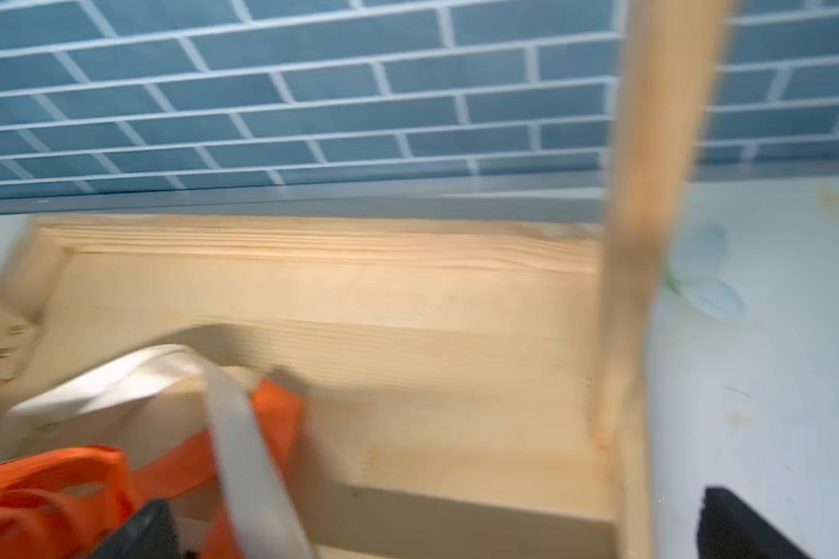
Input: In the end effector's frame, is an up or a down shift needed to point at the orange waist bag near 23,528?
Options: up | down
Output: down
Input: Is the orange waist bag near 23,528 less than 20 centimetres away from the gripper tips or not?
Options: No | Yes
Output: No
